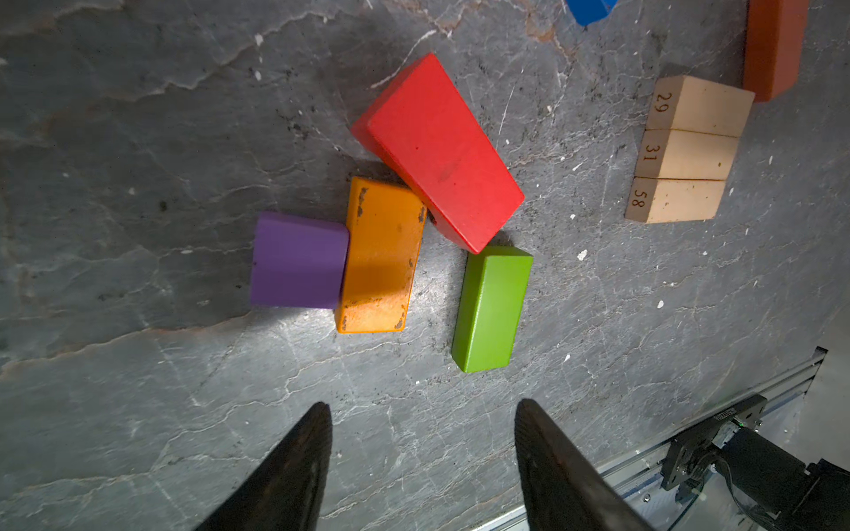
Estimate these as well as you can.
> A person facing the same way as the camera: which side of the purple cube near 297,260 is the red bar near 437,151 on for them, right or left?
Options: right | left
right
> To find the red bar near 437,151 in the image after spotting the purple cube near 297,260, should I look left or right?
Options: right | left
right
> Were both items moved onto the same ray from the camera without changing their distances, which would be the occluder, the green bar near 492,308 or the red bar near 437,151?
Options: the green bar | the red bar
the red bar
